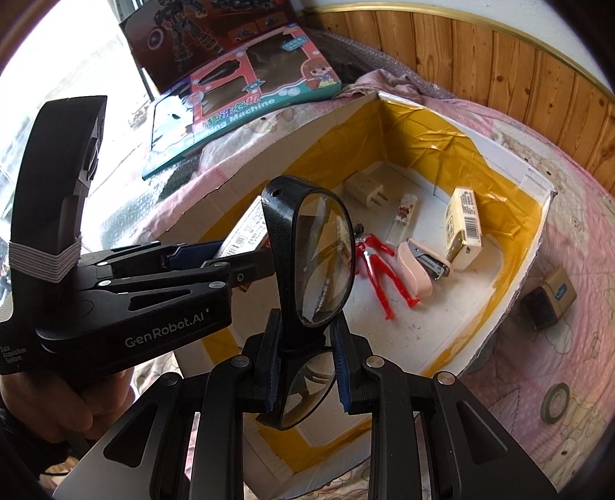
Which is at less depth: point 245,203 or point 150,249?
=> Point 150,249
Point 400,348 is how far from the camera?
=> 20.2 cm
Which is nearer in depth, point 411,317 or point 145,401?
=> Point 145,401
